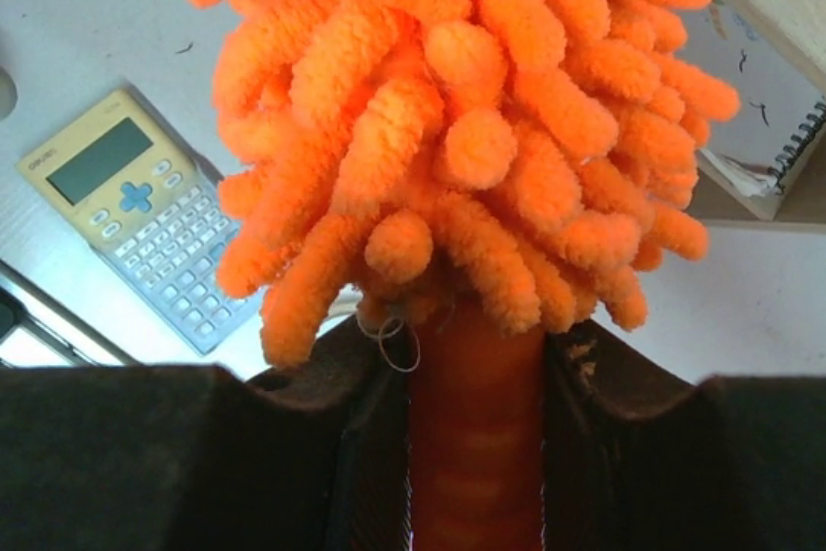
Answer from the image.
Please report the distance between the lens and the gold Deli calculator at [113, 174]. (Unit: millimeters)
369 mm.

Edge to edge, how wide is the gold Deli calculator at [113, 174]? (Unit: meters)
0.078 m.

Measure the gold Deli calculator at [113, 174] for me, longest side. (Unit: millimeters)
159 mm.

